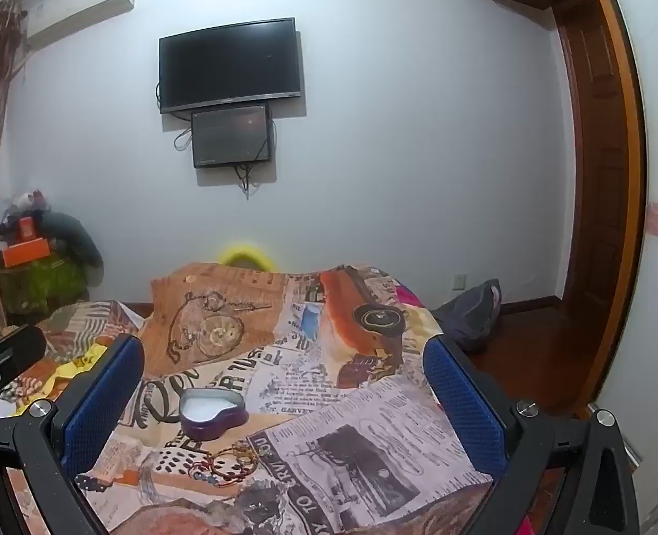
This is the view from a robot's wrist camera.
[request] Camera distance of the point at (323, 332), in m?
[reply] 0.83
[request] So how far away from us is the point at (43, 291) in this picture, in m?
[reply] 1.21
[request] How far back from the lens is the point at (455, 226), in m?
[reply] 1.74
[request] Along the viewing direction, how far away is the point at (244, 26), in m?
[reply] 1.27
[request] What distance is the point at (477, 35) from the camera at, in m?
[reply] 1.41
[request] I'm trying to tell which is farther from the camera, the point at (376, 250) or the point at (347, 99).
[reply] point at (376, 250)
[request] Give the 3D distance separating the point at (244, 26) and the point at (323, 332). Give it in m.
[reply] 1.48
